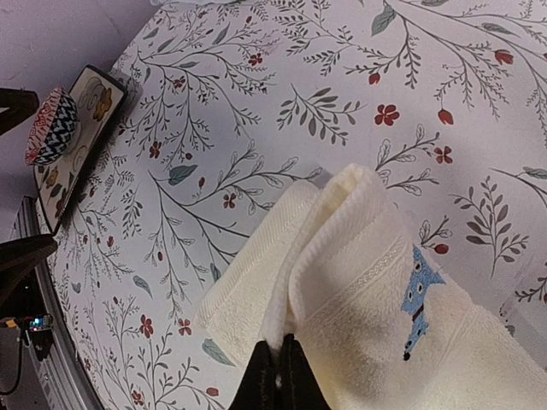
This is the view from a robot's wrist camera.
How far from the camera would you say the point at (197, 398) is?
Options: 7 inches | 3 inches | 2 inches
7 inches
From the camera's point of view, how much farther is the point at (193, 31) than the point at (453, 222)?
Options: 3 inches | 6 inches
6 inches
how far the point at (179, 165) from the point at (193, 31)
Options: 51 inches | 7 inches | 26 inches | 13 inches
7 inches
I'm trying to figure out how much farther back the point at (44, 188) is than the point at (223, 330). Any idea?
Options: 7 inches | 4 inches
7 inches
The point at (44, 188) and the point at (223, 330): distance?
Options: 34 inches | 23 inches | 52 inches | 15 inches
15 inches
How far from the point at (453, 222) is the point at (197, 398)?
Options: 8 inches | 4 inches
8 inches
camera distance: the point at (474, 78) less than the point at (179, 165)?
Options: No | Yes
Yes
